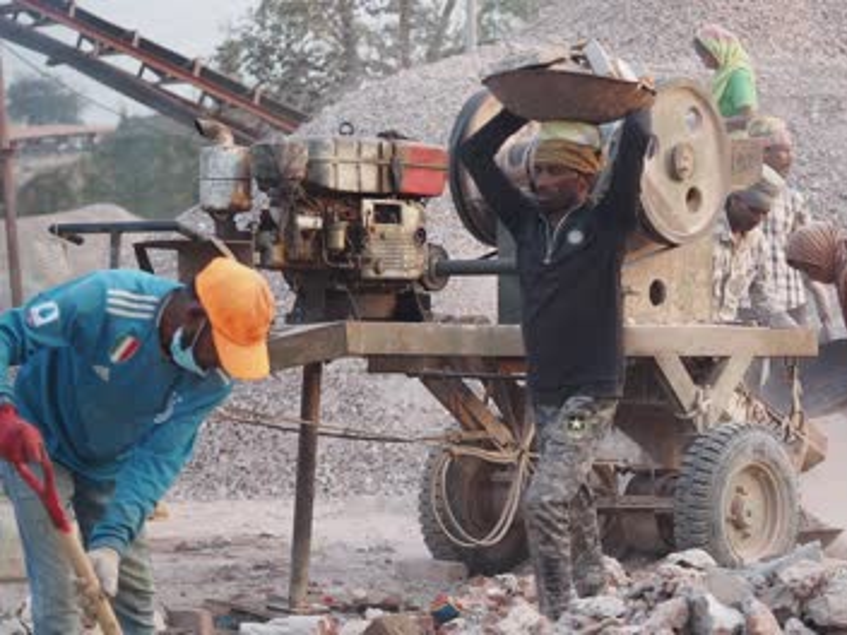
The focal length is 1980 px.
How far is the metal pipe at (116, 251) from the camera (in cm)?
907.0
